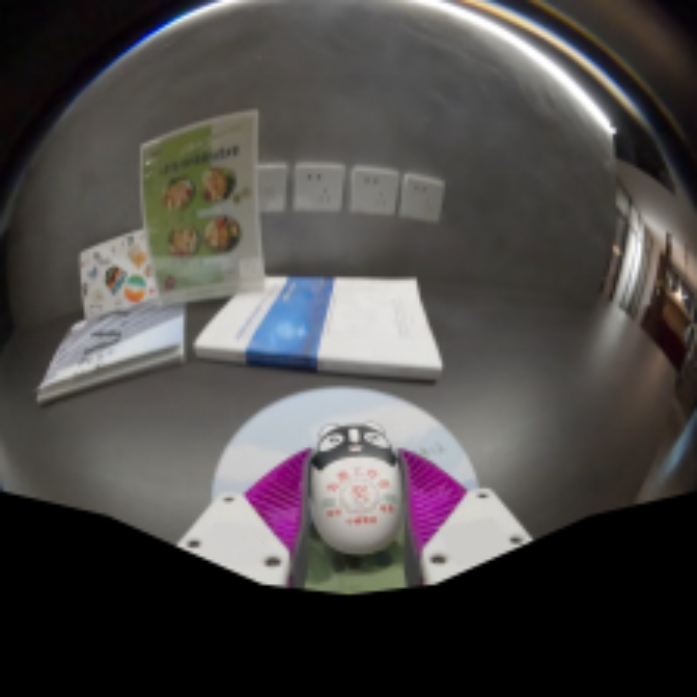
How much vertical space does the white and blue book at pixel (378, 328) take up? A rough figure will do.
31 millimeters
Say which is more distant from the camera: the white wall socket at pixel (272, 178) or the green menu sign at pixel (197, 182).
the white wall socket
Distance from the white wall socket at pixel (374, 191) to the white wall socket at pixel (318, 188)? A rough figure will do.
105 millimeters
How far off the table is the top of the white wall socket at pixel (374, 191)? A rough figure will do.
231 millimeters
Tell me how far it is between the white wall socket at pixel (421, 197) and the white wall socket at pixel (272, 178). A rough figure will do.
289 millimeters
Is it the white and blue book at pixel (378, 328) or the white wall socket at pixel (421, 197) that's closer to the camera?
the white and blue book
